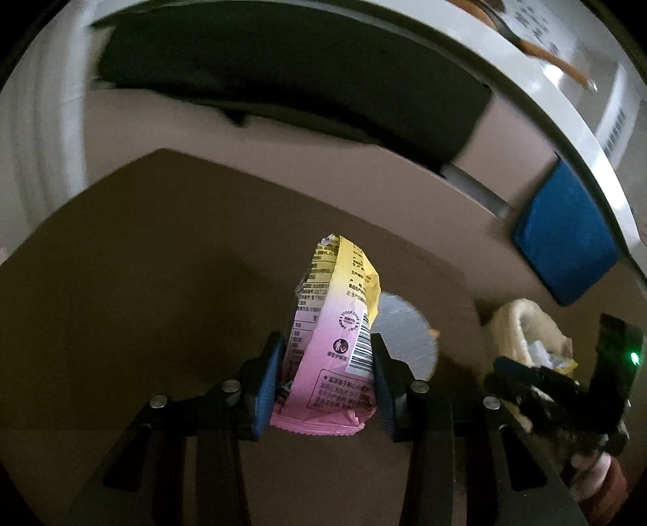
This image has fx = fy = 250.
The picture puts the spot at pixel (126, 196) at a depth of 234 mm.
Relative to the camera, the pink-and-yellow wrapper at (333, 344) sits at a depth of 94 mm.
The camera sees the brown table at (142, 284) at a depth of 178 mm.
From the lens, the spot at pixel (493, 310) is about 447 mm away.
Going straight from the brown table at (142, 284) to the spot at pixel (157, 252) covers 41 mm.
The additional distance from the camera to the spot at pixel (374, 115), beyond the spot at pixel (134, 223), is 36 mm.
From the viewpoint of this photo, the spot at pixel (144, 202) is 240 mm away.
